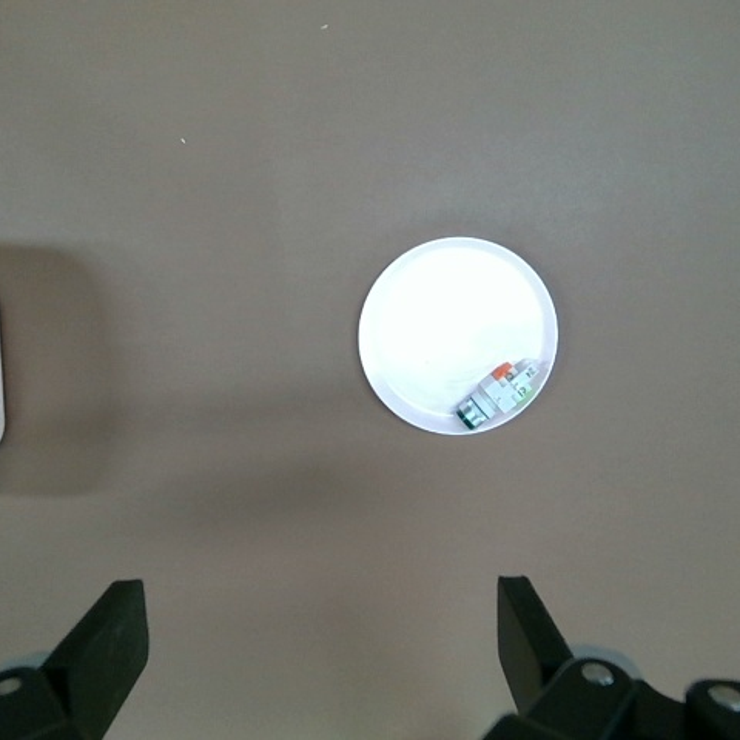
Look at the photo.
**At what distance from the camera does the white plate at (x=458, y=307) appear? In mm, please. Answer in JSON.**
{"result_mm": 566}

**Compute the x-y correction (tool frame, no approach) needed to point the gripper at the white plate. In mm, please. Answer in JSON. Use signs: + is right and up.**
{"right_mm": 107, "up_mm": 74}

